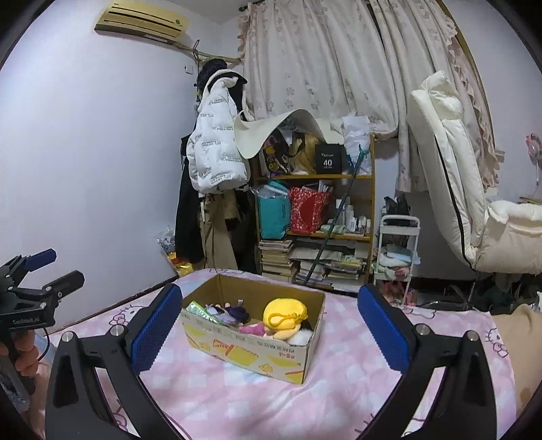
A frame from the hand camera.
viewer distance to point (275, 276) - 129 centimeters.
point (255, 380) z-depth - 29 centimeters.
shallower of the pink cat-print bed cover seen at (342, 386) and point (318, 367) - The pink cat-print bed cover seen at (342, 386).
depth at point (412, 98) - 56 centimeters.
